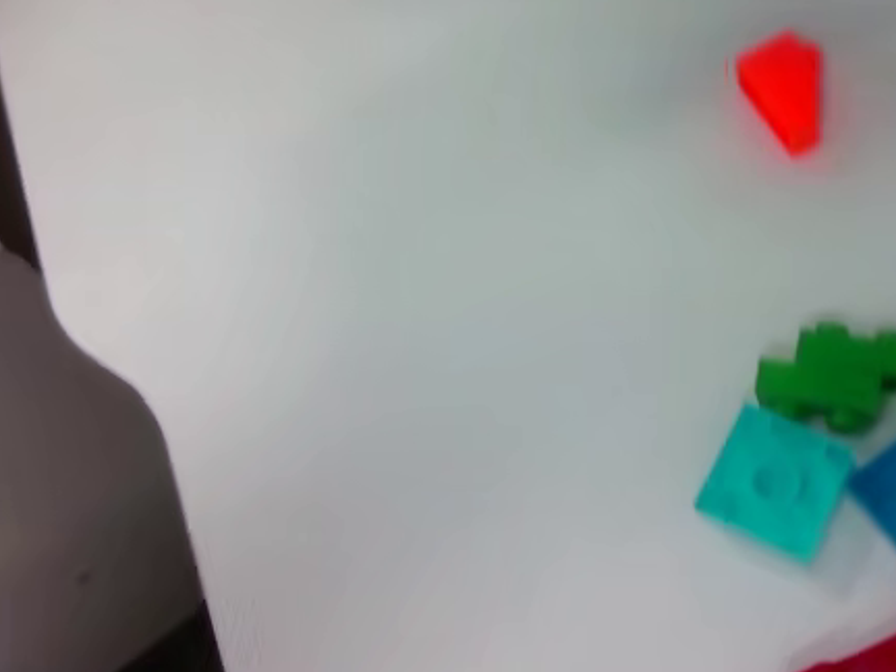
The picture puts the red wedge seen at (782, 90) at a depth of 36 cm.
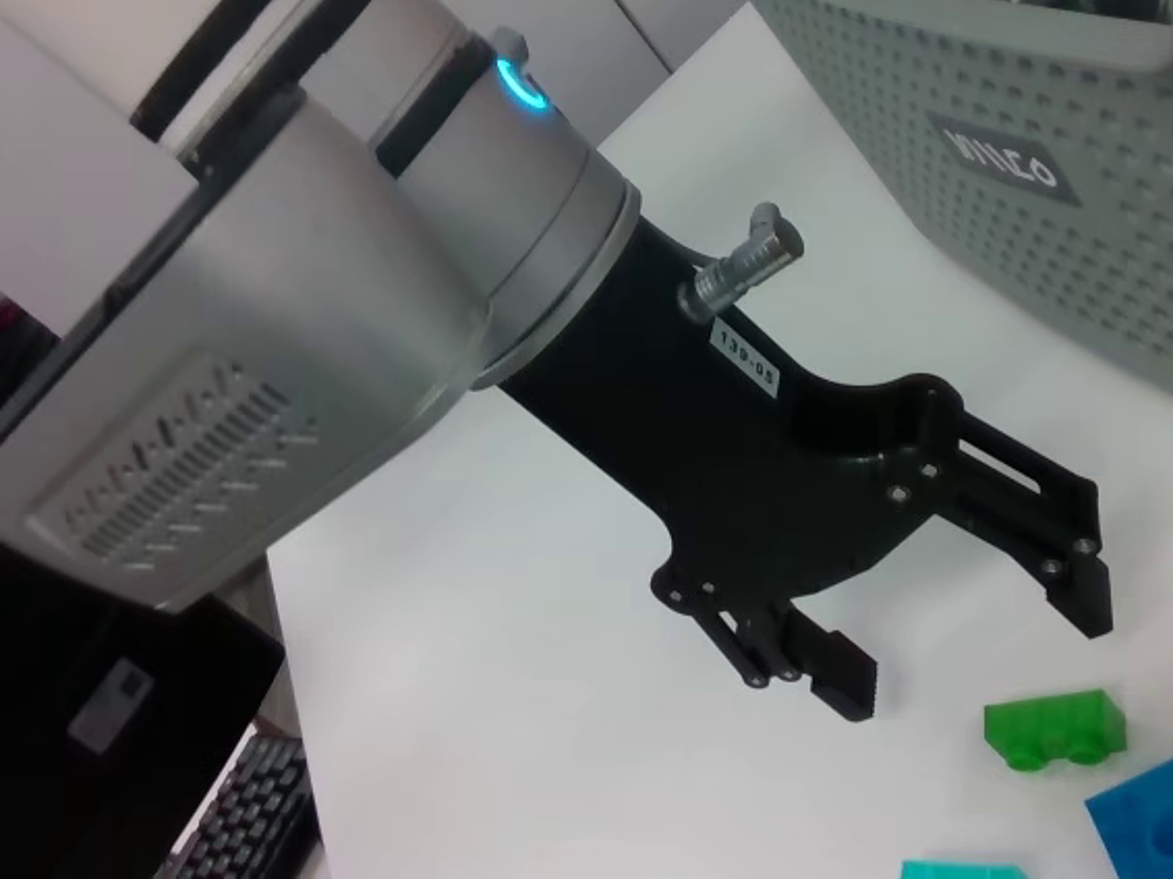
The picture puts the green block seen at (1057, 728) at a depth of 31 cm.
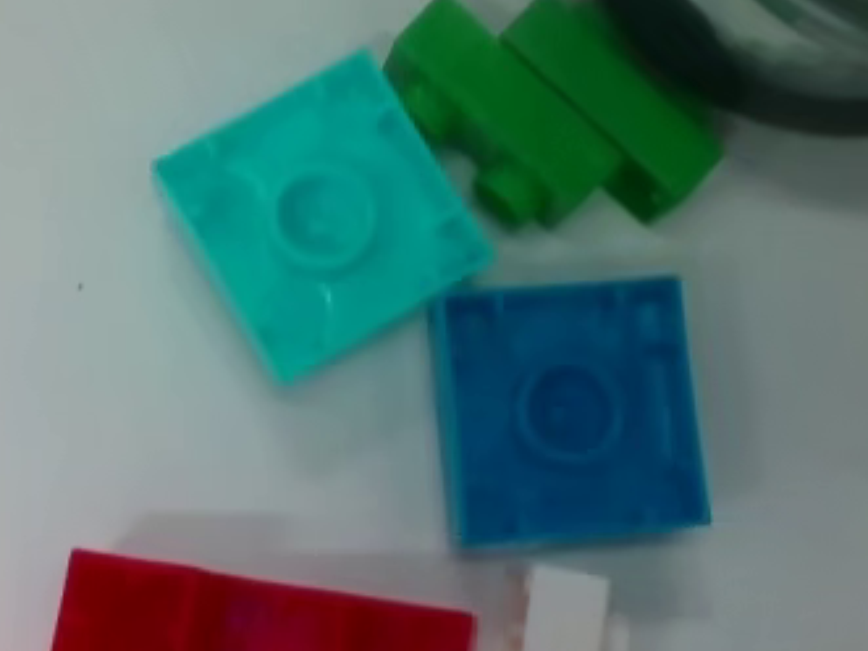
The picture puts the dark red bar seen at (255, 644) at a depth of 18 cm.
